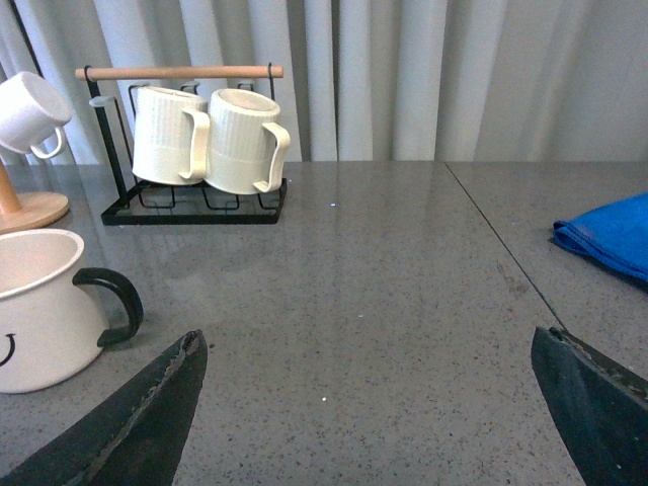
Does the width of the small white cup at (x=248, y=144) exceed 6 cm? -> Yes
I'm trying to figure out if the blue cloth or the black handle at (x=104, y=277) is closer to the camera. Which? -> The black handle
